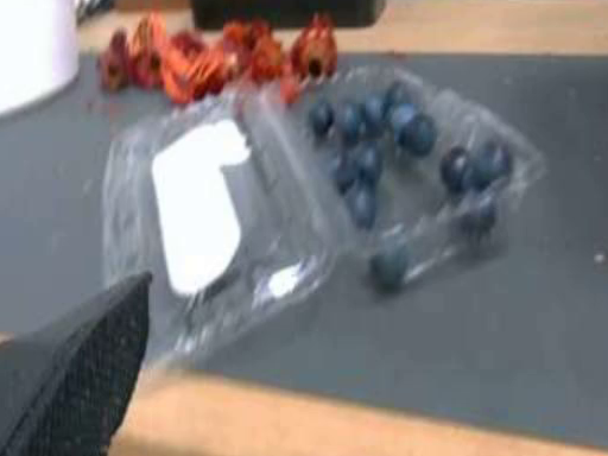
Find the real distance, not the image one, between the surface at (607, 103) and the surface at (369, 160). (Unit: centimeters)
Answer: About 20.9 centimeters apart.
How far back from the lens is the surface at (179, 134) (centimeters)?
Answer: About 36.7 centimeters.
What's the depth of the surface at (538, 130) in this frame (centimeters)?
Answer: I'd say 39.7 centimeters.
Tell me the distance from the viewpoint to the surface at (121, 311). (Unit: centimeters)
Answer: 10.8 centimeters, roughly.
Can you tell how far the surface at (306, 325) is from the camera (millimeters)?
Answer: The camera is 261 millimeters from the surface at (306, 325).
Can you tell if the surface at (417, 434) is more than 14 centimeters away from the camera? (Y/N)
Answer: Y
